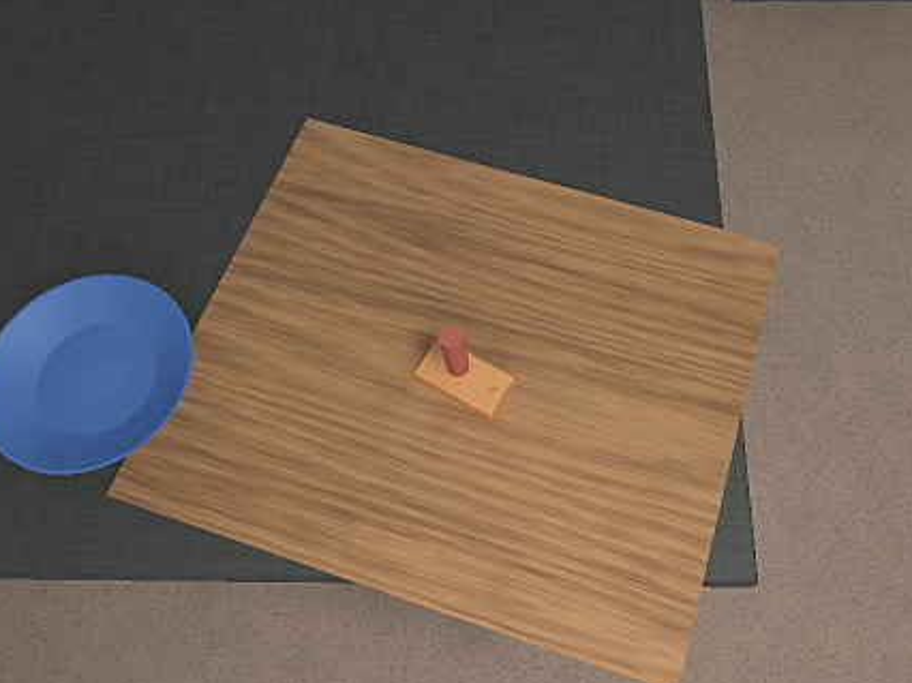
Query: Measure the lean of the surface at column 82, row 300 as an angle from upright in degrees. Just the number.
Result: 58
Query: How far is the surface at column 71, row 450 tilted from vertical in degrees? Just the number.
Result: 61
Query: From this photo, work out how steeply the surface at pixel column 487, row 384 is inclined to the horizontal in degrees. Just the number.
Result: 1
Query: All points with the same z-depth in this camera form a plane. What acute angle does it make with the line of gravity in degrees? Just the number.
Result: 67
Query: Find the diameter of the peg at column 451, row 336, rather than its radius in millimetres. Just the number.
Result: 20
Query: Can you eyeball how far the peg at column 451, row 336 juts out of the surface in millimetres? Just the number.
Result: 67
